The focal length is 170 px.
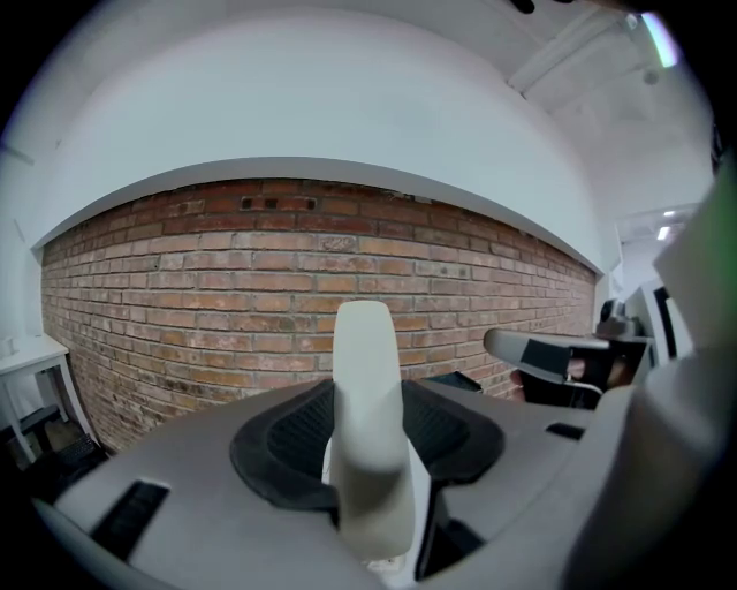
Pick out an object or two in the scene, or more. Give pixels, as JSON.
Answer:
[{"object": "telephone handset", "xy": [364, 357]}, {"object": "brick wall", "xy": [173, 288]}]

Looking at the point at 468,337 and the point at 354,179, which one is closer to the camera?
the point at 354,179

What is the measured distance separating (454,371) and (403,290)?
1.264 feet

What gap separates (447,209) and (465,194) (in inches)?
5.09

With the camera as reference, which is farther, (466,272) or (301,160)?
(466,272)

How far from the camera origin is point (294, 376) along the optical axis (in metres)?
0.469

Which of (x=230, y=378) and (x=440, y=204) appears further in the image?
(x=440, y=204)

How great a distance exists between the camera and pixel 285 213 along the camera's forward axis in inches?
17.80

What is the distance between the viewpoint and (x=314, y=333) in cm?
48.2

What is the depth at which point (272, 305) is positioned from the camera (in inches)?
17.82

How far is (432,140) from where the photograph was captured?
0.400m

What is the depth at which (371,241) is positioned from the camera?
515 millimetres

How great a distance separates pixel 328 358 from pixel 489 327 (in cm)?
65.3

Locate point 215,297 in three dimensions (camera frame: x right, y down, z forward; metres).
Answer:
(-0.444, 0.007, 0.411)

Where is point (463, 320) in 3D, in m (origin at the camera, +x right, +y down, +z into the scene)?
(0.358, 0.096, 0.605)

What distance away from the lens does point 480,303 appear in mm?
626

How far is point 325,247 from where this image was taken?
48.3cm

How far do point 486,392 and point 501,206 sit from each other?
2.591 ft
